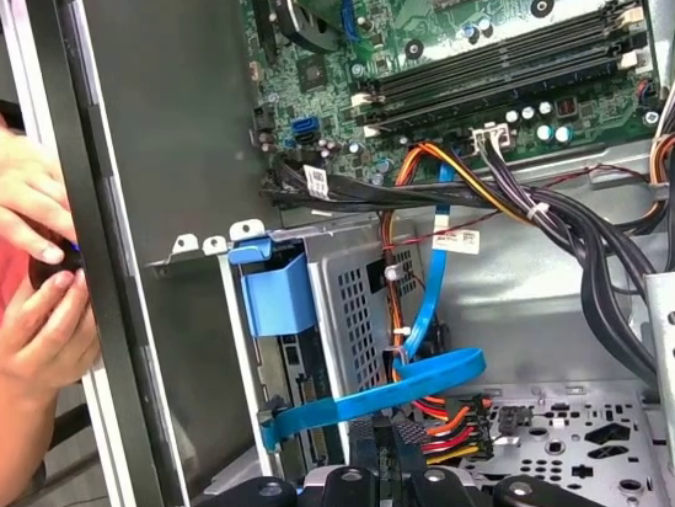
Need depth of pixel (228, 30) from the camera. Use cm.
33.7 centimeters
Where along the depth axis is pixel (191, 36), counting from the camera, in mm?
294 millimeters
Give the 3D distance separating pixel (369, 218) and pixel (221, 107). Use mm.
124 millimeters
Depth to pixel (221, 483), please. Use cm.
23.8 centimeters
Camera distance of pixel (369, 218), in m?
0.273 meters
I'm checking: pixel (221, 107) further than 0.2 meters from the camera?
yes
